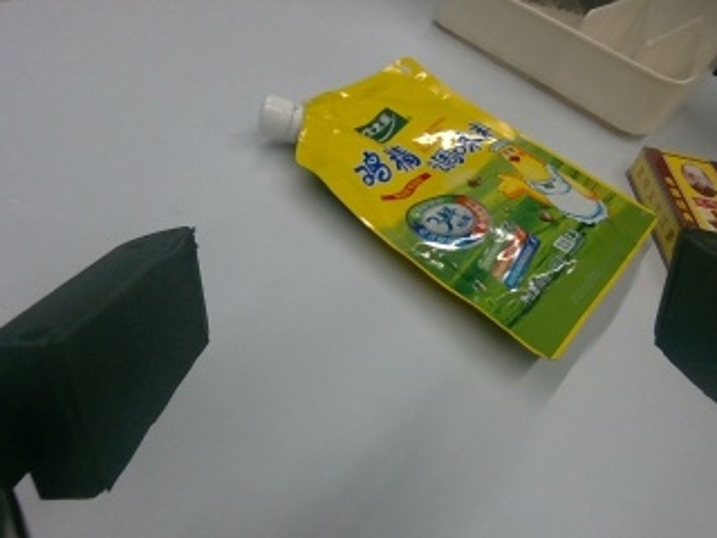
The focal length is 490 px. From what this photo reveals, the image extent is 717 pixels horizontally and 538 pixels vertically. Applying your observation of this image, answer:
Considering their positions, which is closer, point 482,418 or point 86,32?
point 482,418

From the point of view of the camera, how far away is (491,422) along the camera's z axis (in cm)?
18.8

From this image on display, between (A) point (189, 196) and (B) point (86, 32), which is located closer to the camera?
(A) point (189, 196)

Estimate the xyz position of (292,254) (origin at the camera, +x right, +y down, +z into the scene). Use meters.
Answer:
(-0.030, -0.007, 0.228)

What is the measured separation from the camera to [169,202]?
0.237m

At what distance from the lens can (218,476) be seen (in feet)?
0.531

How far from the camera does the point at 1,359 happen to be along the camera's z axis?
0.059 m

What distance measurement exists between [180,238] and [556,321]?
0.547 ft

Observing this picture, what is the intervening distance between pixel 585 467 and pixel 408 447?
71 millimetres

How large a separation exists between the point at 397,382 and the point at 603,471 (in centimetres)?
8.7

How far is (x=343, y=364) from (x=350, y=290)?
0.038 m

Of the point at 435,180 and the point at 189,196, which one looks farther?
the point at 435,180

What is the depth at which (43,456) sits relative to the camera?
0.063 meters

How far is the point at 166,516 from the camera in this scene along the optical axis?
152mm

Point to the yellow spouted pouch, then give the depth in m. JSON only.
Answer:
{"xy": [462, 202], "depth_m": 0.245}

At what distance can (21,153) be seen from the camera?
242 millimetres

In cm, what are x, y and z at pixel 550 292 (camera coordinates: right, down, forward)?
(8.6, 1.1, 21.1)

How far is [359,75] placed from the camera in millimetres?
342
